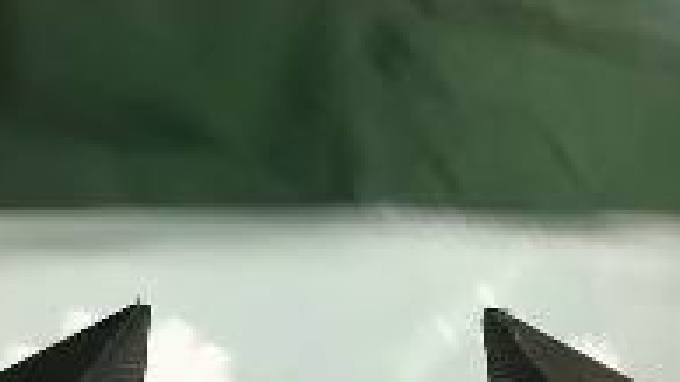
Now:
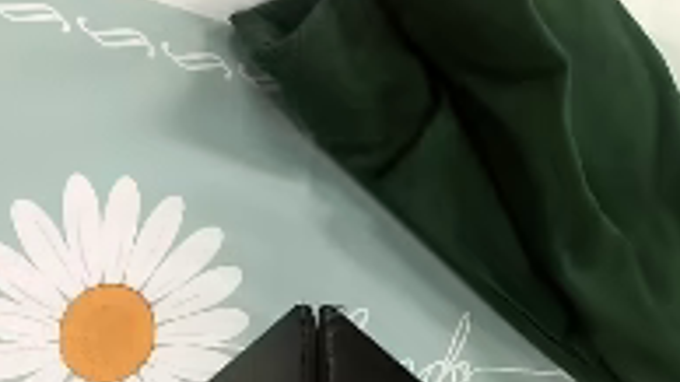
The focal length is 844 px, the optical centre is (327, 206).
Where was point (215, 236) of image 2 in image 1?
[226, 362]
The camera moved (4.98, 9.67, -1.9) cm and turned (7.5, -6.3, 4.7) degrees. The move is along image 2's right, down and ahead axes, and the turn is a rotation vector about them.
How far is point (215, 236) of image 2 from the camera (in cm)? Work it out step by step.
In image 1: (226, 362)
Lens distortion: small
Without the rotation = (226, 362) rotated by (-7.5, 6.3, -4.7) degrees = (336, 483)
Parallax in y = 483 − 236 = 247 px
Pixels from centre = 483 − 206 = 277 px
Depth = (focal length × move down − pixels from centre × move ahead) / parallax = (844 × 9.67 − 277 × (-1.9)) / 247 = (8161.48 − (-526.3)) / 247 = 8687.78 / 247 = 35.2 cm
